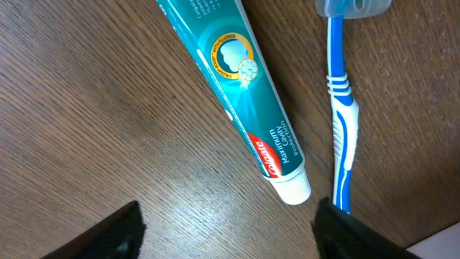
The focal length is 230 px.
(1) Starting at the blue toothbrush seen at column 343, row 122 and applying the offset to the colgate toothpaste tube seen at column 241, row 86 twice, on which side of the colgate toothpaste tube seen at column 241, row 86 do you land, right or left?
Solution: left
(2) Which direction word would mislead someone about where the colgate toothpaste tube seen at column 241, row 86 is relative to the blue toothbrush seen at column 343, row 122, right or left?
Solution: right
